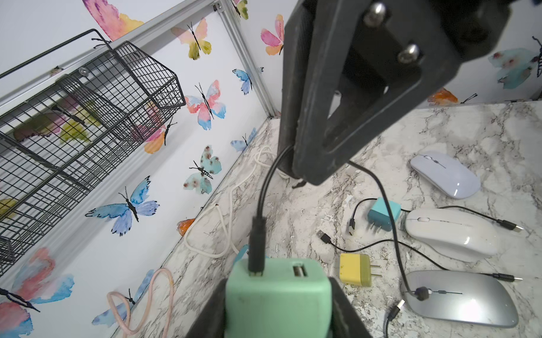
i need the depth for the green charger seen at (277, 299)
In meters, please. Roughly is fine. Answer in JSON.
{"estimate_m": 0.07}
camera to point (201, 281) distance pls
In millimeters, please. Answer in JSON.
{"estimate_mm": 431}
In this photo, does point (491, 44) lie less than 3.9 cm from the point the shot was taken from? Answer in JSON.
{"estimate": false}
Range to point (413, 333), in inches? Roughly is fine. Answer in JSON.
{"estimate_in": 10}
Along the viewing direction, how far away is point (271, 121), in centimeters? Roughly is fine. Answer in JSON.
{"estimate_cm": 78}
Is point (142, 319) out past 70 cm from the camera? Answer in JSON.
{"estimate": false}
